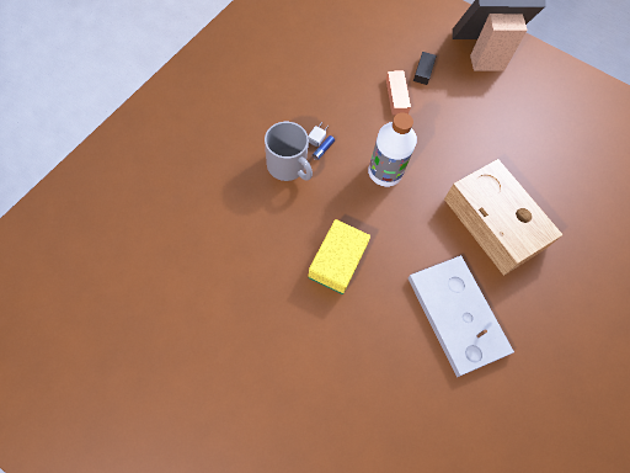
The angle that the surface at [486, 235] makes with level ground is 89°.
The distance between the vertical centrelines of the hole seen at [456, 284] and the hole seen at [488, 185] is 16.9 centimeters.
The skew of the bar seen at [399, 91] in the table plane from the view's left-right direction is 85°.
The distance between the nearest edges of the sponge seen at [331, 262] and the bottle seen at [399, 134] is 11.3 centimeters.
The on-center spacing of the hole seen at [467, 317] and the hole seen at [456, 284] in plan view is 5.4 centimeters.
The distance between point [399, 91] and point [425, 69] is 7.8 centimeters.
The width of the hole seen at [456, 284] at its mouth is 2.7 centimeters.
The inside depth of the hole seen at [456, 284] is 0.4 centimeters.
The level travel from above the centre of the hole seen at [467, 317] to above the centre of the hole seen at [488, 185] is 21.6 centimeters.
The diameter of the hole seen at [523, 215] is 2.6 centimeters.
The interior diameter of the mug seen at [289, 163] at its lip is 6.5 centimeters.
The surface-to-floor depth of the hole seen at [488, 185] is 0.4 centimeters.
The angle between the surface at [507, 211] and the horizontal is 0°.
